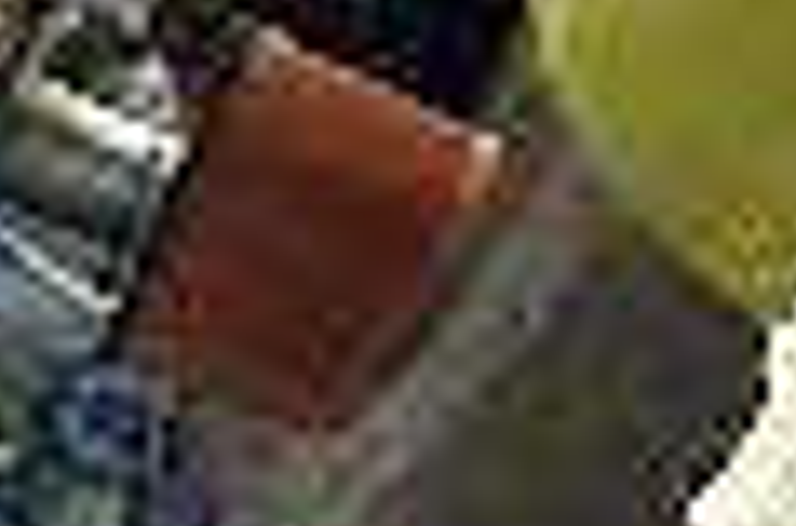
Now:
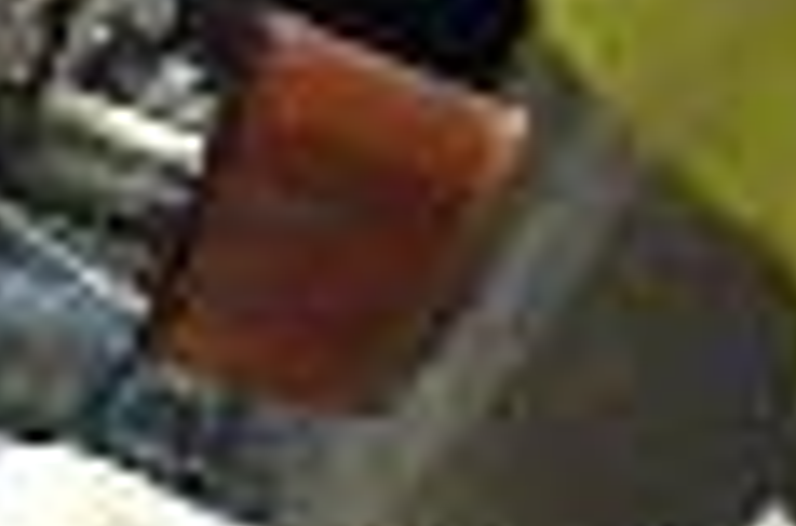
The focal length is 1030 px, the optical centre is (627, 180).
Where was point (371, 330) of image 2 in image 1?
[337, 347]
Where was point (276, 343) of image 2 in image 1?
[239, 357]
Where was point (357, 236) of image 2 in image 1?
[329, 256]
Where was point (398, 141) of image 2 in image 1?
[374, 162]
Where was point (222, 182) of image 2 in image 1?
[196, 194]
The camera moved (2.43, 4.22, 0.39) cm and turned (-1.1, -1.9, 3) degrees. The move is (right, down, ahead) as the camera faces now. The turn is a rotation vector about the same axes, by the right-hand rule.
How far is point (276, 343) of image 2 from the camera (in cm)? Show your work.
In image 1: (239, 357)
Lens distortion: too large to triangulate
Depth by eye ≈ 312.9 cm
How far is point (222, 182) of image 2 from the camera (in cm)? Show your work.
In image 1: (196, 194)
Lens distortion: too large to triangulate
Depth by eye ≈ 278.5 cm
